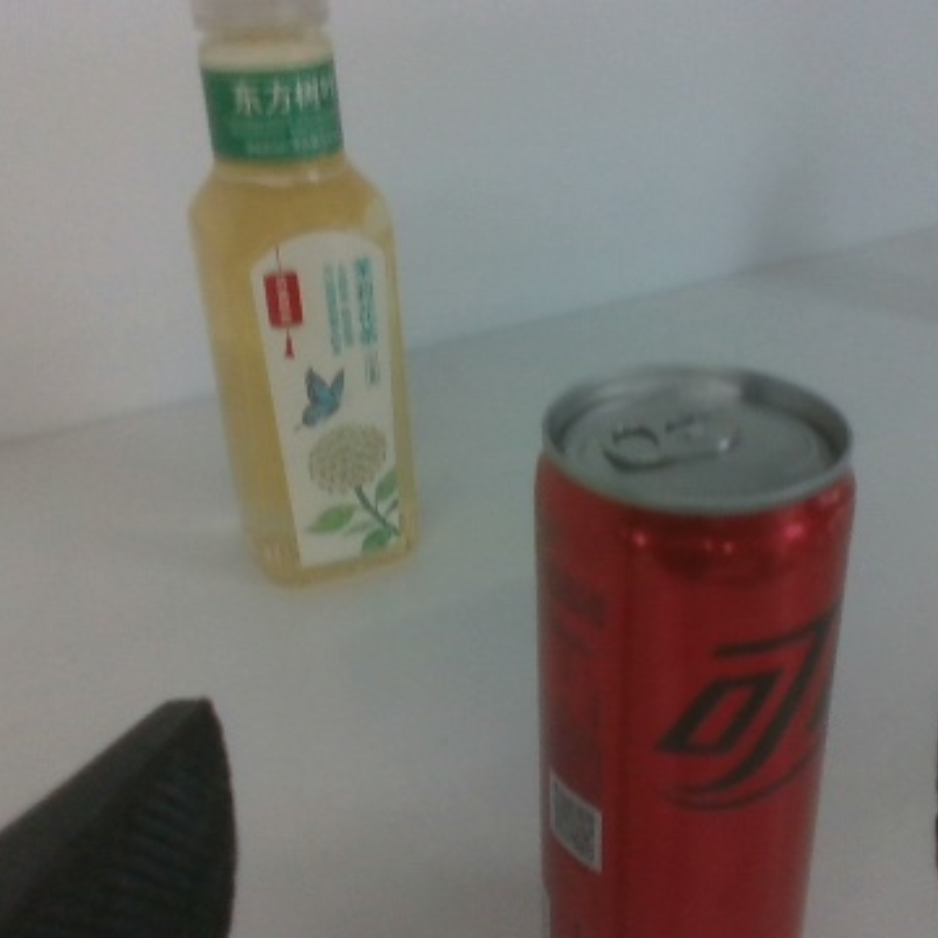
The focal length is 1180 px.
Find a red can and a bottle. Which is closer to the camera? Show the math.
Red can: at (694, 478), depth: about 19.4 cm
Bottle: at (295, 248), depth: about 36.9 cm
Comparison: 19.4 < 36.9
Answer: red can
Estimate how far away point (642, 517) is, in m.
0.18
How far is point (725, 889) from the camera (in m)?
0.22
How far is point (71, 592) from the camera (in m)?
0.44
